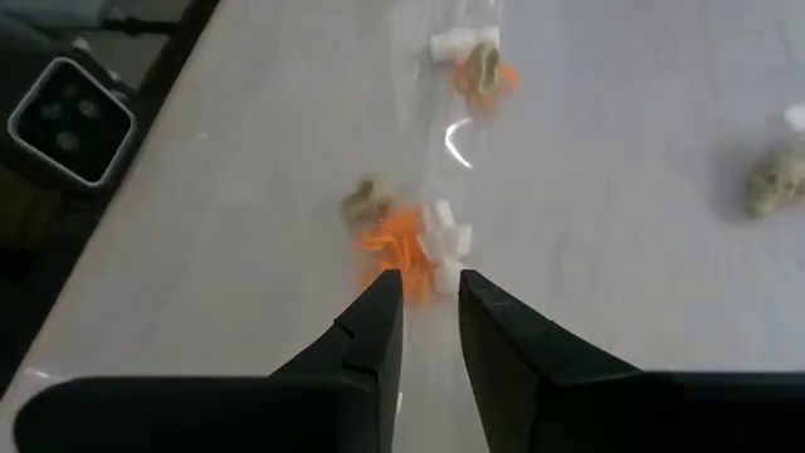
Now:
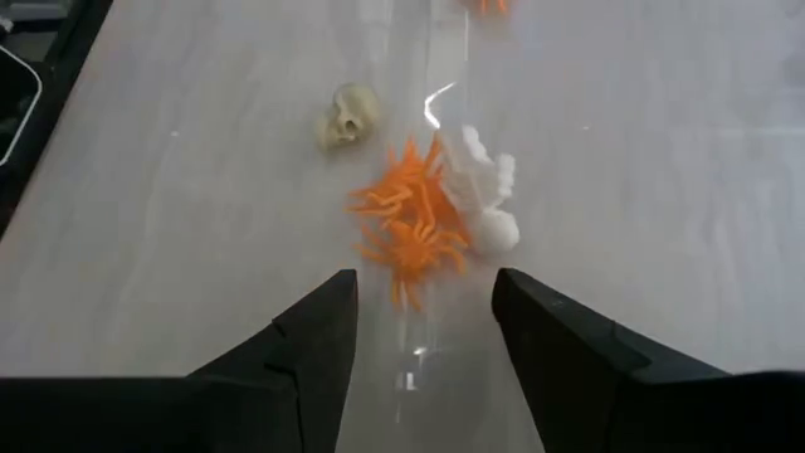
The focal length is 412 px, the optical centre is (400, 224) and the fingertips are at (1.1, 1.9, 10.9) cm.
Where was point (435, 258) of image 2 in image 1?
[407, 293]
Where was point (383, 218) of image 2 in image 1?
[371, 253]
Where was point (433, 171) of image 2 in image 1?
[414, 231]
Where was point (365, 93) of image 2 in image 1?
[380, 178]
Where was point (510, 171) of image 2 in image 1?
[467, 236]
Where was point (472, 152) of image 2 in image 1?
[442, 219]
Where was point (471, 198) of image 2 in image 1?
[437, 251]
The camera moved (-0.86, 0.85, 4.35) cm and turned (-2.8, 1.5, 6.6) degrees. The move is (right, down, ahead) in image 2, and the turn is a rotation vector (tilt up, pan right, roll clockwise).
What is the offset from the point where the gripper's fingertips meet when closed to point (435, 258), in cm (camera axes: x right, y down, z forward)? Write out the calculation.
Match in image 1: (407, 293)
Lens distortion: small
Without the rotation = (407, 293) rotated by (2.8, -1.5, -6.6) degrees = (403, 272)
Parallax in x = 403 - 435 = -32 px
Pixels from centre = 403 - 400 = 3 px
Depth = (focal length × move right - pixels from centre × move ahead) / parallax = (412 × (-0.86) - 3 × 4.35) / (-32) = (-354.32 - 13.05) / (-32) = -367.37 / (-32) = 11.5 cm
Right of the camera = (x - centre x) × depth / focal length = (435 - 400) × 11.5 / 412 = 1.0 cm
Down from the camera = (y - centre y) × depth / focal length = (258 - 224) × 11.5 / 412 = 0.9 cm
Offset = (right, down, depth) - fingertips = (1.0, 0.9, 11.5) - (1.1, 1.9, 10.9) = (-0.1, -1.0, 0.6) cm
Between the fingers? maybe
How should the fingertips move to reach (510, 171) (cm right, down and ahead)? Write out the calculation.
Match in image 1: (467, 236)
Lens distortion: small
Without the rotation = (467, 236) rotated by (2.8, -1.5, -6.6) degrees = (456, 209)
Parallax in x = 456 - 510 = -54 px
Pixels from centre = 456 - 400 = 56 px
Depth = (focal length × move right - pixels from centre × move ahead) / parallax = (412 × (-0.86) - 56 × 4.35) / (-54) = (-354.32 - 243.6) / (-54) = -597.92 / (-54) = 11.1 cm
Right of the camera = (x - centre x) × depth / focal length = (510 - 400) × 11.1 / 412 = 3.0 cm
Down from the camera = (y - centre y) × depth / focal length = (171 - 224) × 11.1 / 412 = -1.4 cm
Offset = (right, down, depth) - fingertips = (3.0, -1.4, 11.1) - (1.1, 1.9, 10.9) = (1.9, -3.3, 0.2) cm
Between the fingers? no
